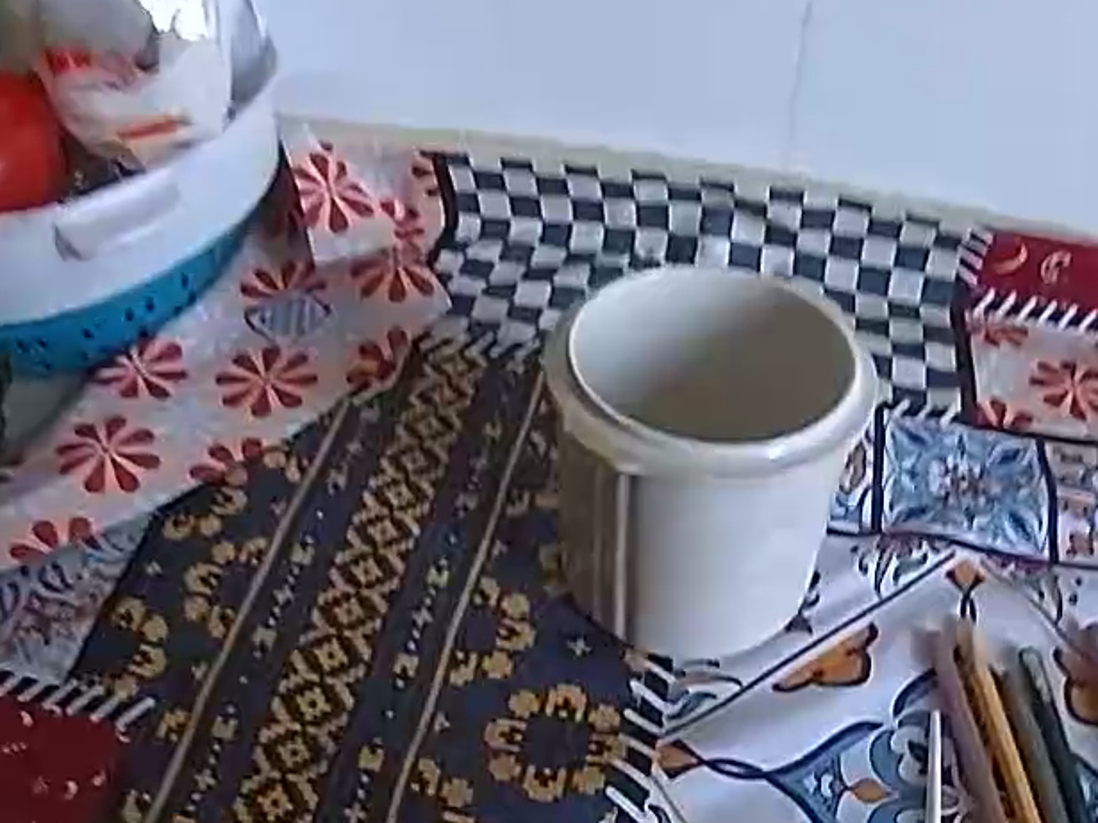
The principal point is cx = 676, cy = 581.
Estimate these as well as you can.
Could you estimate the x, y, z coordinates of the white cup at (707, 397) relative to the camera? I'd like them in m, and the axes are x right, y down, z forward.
(0.007, -0.045, 0.353)
